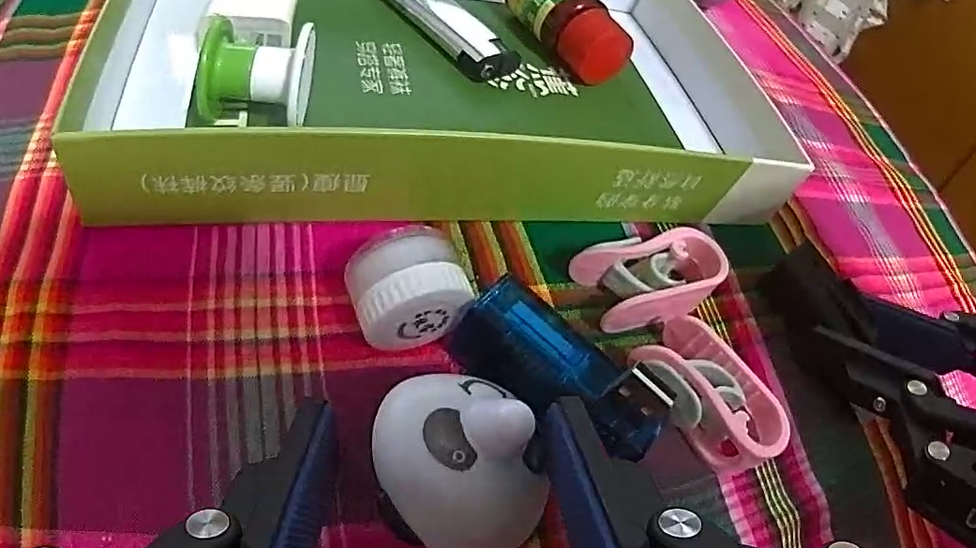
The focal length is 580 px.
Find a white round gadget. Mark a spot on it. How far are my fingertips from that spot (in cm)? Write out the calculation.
Where the fingertips would meet: at (435, 414), depth: about 13.1 cm
White round gadget: at (410, 288), depth: about 12.3 cm
Ahead = object depth - fingertip depth = 12.3 - 13.1 = -0.8 cm
Right of the fingertips: about -0.5 cm
Down from the fingertips: about -3.0 cm
Straight-line distance = sqrt(ahead^2 + right^2 + down^2) = sqrt((-0.8)^2 + (-0.5)^2 + (-3.0)^2) = 3.1 cm
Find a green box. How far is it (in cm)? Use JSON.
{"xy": [685, 90], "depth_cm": 24.4}
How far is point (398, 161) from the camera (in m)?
0.142
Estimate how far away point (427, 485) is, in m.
0.107
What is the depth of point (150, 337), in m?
0.128
